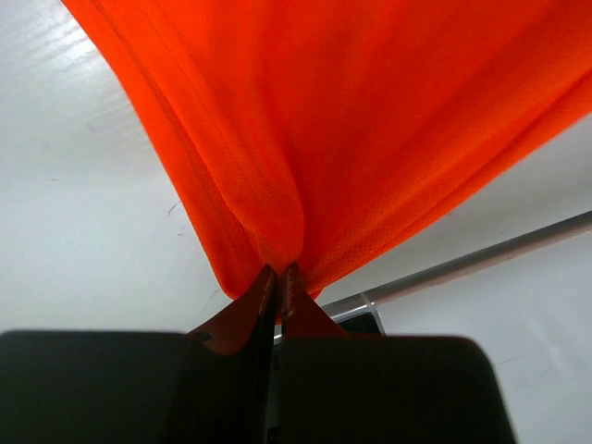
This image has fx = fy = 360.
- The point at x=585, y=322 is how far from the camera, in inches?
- 13.2 inches
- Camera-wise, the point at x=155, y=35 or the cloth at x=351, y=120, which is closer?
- the point at x=155, y=35
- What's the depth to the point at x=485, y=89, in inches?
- 7.4 inches
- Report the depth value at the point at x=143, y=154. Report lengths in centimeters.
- 20.8 centimeters
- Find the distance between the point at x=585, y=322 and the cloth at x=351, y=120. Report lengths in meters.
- 0.312 meters
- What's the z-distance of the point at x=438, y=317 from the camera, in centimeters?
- 30.9 centimeters
